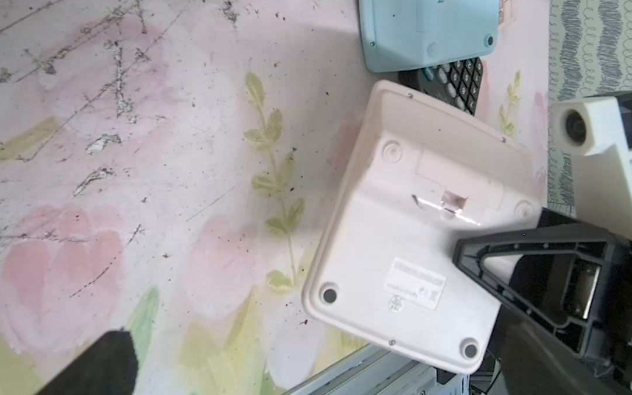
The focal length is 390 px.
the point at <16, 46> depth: 184 mm
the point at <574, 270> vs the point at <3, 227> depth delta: 34 mm
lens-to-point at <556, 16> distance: 654 mm
